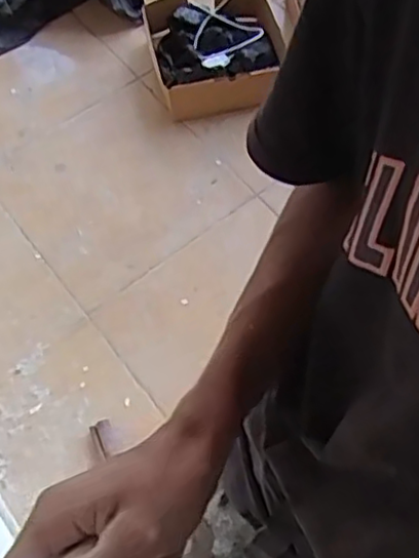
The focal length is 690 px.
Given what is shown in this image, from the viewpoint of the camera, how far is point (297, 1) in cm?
150.0

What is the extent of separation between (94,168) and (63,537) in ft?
3.668

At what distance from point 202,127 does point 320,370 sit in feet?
3.540

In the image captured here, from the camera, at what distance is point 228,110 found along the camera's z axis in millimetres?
1410

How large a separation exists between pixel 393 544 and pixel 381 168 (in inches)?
7.05

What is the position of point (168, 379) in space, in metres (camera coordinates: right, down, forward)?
(-0.069, 0.171, 1.227)

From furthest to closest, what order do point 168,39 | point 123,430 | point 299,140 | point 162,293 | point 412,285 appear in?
point 168,39, point 162,293, point 123,430, point 299,140, point 412,285

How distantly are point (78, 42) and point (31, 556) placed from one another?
1357 millimetres

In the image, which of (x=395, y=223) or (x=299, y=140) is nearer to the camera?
(x=395, y=223)

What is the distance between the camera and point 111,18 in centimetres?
153.4

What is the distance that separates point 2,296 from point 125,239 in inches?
9.70

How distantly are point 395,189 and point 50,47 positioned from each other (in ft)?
4.572

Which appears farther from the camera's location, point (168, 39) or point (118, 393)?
point (168, 39)

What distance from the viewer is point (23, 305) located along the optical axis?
1.273 meters

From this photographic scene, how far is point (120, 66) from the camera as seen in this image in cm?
150.5

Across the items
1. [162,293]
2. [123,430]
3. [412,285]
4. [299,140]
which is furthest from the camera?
[162,293]

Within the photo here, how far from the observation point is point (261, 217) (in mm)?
1357

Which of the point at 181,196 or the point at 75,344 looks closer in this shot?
the point at 75,344

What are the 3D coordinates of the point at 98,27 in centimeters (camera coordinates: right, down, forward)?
(-25.6, -57.6, 153.0)

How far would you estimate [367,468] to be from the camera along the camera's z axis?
0.358 meters

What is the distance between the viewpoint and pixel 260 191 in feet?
4.480

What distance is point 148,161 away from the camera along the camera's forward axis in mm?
1420

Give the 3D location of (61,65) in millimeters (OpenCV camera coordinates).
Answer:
(-330, -475, 1497)
